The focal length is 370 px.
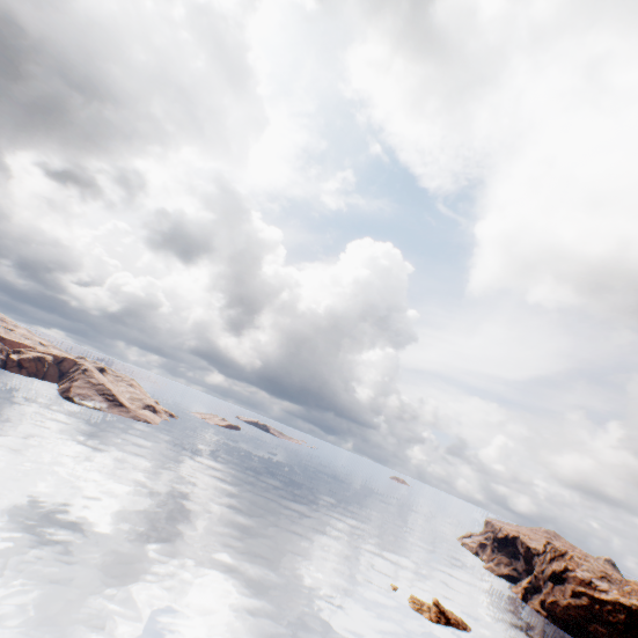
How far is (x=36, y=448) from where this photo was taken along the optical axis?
66.3 metres

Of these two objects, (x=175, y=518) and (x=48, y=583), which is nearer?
(x=48, y=583)

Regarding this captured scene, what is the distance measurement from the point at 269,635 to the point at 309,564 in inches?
946

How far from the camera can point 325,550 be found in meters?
71.0

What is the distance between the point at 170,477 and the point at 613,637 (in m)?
91.7

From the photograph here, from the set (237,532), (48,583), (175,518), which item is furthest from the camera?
(237,532)

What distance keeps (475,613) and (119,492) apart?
220ft

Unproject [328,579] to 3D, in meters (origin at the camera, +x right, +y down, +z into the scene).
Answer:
(1.65, 41.00, 58.37)

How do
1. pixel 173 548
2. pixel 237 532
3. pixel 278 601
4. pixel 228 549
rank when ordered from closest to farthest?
1. pixel 278 601
2. pixel 173 548
3. pixel 228 549
4. pixel 237 532

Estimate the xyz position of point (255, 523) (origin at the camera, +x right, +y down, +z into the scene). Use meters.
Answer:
(-11.77, 38.89, 70.77)

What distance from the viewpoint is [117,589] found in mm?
37196

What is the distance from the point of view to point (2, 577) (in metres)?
33.3

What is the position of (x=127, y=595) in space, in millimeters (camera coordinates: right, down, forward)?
(-18391, 26945, 36903)

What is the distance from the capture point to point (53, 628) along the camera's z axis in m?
29.9

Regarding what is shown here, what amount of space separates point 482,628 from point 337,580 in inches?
1081

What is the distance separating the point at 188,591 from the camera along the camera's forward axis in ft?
136

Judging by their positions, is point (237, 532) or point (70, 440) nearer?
point (237, 532)

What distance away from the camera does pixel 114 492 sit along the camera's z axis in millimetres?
60254

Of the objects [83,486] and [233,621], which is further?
[83,486]

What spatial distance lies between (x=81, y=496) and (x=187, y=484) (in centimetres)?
2655

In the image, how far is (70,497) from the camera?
174 ft

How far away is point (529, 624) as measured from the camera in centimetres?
7356

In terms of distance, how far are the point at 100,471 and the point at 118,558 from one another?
2900cm
